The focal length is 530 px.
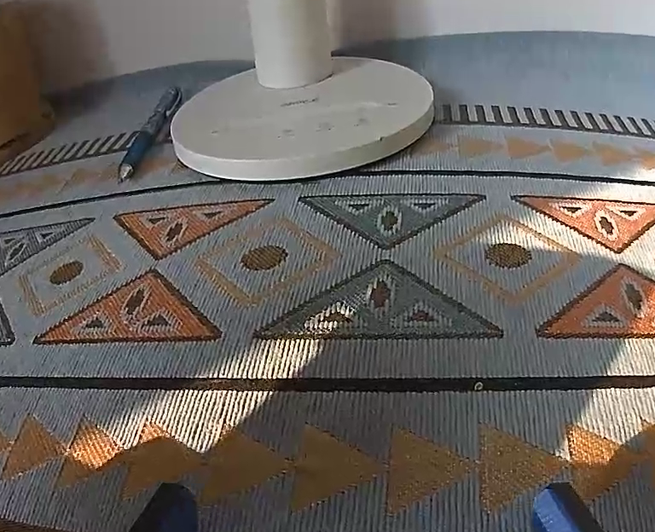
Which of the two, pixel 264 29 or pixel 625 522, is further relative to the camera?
pixel 264 29

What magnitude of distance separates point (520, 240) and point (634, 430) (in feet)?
0.316

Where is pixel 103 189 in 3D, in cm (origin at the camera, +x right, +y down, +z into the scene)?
(-13.1, -4.8, 28.8)

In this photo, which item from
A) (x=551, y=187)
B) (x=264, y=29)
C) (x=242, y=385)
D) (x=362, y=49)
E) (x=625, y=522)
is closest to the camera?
(x=625, y=522)

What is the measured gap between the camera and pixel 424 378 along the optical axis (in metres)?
0.162

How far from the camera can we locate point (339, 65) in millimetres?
345

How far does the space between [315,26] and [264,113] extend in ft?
0.225

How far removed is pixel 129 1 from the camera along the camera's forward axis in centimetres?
36.5

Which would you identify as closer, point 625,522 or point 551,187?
point 625,522

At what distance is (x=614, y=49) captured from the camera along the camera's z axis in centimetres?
33.2

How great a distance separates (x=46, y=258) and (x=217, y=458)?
6.30 inches

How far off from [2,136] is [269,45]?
8.80 inches

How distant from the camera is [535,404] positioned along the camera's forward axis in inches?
5.89

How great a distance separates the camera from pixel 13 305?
219 mm

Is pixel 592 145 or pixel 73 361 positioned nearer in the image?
pixel 73 361

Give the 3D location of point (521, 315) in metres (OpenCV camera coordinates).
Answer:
(0.069, 0.016, 0.178)

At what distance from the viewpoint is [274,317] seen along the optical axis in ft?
0.627

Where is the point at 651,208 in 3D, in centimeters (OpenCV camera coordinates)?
(15.8, -3.4, 22.4)

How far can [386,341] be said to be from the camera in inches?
6.93

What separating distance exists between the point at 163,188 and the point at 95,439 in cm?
15.5

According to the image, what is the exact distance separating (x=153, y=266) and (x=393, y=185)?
0.117 m

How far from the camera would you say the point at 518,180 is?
247mm

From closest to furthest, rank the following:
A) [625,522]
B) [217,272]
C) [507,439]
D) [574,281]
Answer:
[625,522], [507,439], [574,281], [217,272]
